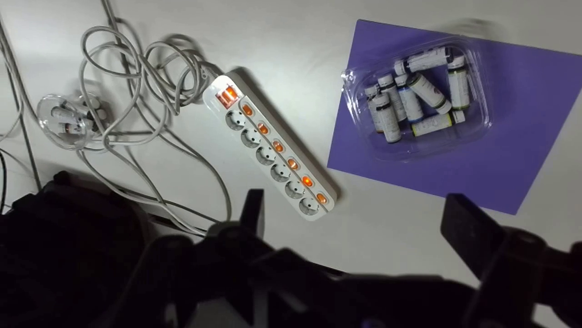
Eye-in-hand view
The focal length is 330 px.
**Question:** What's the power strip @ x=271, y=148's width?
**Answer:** 8.3 cm

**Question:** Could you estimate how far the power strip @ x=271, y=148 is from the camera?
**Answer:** 60.5 cm

